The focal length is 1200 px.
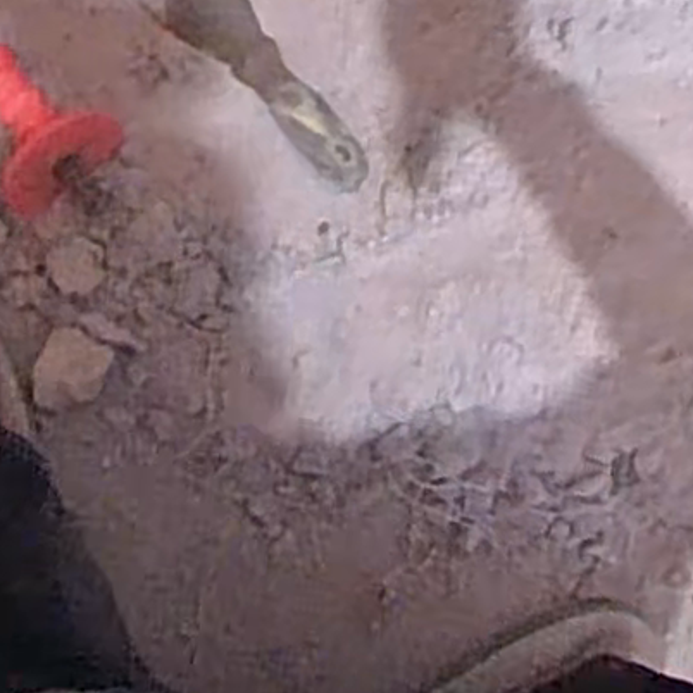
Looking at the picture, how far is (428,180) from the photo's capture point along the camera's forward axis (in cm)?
77.9

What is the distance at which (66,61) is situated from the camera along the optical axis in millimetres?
757

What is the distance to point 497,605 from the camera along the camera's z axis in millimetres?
801

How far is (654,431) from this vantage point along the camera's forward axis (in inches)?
31.71

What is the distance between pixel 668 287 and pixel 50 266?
1.329ft

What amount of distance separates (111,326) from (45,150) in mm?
117

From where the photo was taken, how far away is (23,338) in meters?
0.759

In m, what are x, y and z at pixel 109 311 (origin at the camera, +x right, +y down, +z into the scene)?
(-0.149, -0.022, 0.754)

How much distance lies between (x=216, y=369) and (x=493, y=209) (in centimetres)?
21.1

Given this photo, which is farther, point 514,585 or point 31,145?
point 514,585

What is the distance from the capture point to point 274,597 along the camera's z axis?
78.2cm

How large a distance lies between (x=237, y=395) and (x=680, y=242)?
1.028 ft

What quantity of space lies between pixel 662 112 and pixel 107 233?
37.7cm

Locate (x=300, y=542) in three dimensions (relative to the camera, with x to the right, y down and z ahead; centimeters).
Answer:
(-3.0, 12.5, 78.0)

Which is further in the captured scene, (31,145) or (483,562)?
(483,562)

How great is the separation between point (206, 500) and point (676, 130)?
397 mm

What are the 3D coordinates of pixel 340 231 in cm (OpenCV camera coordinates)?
(-0.4, -7.3, 76.3)

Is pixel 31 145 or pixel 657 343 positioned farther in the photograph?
pixel 657 343

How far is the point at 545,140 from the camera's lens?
807 millimetres

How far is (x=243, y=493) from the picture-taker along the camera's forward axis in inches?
30.44

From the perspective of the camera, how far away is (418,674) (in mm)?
799
